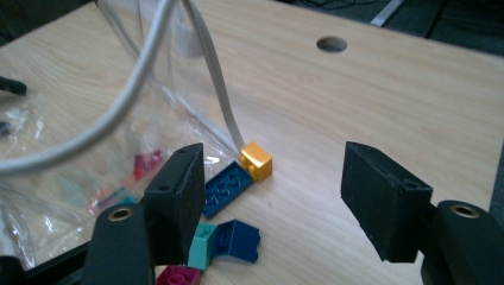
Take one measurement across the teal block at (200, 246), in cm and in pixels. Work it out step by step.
Physical size ~ 4.1 cm
Edge pixels: (197, 269), (205, 223)
Apparent size = sqrt((205 - 197)**2 + (269 - 223)**2) = 47 px
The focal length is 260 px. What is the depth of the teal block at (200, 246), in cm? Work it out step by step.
Distance = focal length * physical size / apparent size = 260 * 4.1 / 47 = 22.7 cm
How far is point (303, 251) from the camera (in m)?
0.24
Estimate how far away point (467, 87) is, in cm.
34.7
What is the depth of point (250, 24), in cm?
48.5
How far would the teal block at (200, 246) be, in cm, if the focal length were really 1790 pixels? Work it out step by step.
Distance = focal length * physical size / apparent size = 1790 * 4.1 / 47 = 156.1 cm
